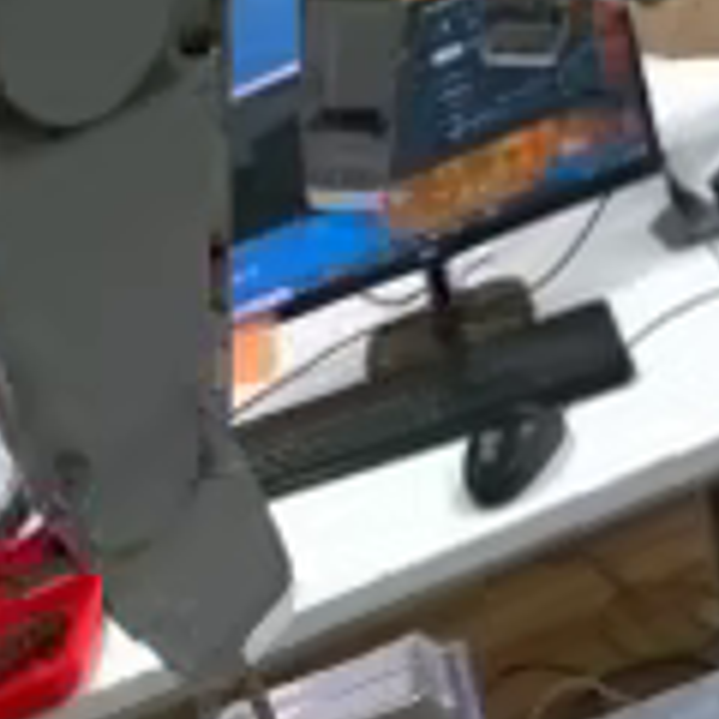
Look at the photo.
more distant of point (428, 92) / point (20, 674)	Point (428, 92)
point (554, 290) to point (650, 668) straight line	0.864 metres
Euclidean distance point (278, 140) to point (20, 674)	0.539 metres
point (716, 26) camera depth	2.460 metres
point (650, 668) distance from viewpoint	1.642 metres
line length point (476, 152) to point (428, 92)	0.077 metres
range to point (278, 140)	0.986 metres
